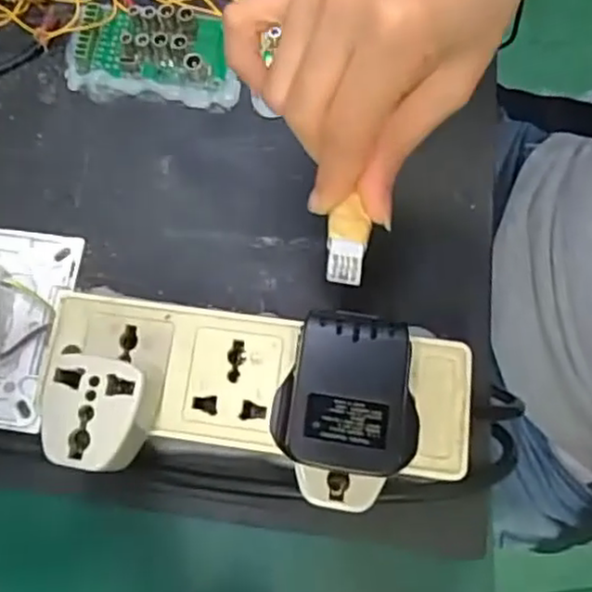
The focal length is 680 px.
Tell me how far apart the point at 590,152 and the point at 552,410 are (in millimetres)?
164

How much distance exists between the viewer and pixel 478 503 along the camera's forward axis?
289mm

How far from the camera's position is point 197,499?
0.293m

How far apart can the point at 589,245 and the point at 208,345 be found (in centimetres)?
22.7

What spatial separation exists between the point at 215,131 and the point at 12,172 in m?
0.104

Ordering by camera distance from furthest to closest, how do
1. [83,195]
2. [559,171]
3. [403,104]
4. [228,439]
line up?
[559,171]
[83,195]
[228,439]
[403,104]

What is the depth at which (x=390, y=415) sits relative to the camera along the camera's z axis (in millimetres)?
218

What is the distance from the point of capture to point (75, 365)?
249mm

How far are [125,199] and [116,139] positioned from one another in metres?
0.033

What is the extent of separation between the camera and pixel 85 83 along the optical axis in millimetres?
331

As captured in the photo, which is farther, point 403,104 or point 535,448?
point 535,448

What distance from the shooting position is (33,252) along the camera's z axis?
314 millimetres

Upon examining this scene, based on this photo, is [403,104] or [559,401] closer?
[403,104]

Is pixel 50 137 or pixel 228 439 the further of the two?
pixel 50 137

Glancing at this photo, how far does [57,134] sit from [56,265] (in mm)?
71

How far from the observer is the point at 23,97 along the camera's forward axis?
0.335 metres

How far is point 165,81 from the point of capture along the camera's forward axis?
0.331 m

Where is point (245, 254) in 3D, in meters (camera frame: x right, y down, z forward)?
(-0.025, -0.021, 0.317)

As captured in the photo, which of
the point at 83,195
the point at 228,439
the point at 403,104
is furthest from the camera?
the point at 83,195

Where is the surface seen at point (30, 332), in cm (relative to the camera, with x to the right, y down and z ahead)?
(-12.1, 1.5, 30.7)

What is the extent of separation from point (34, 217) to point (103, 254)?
0.129 ft

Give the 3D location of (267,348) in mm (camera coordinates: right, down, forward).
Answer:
(-12, 19, 278)

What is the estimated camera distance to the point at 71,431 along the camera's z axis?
244mm
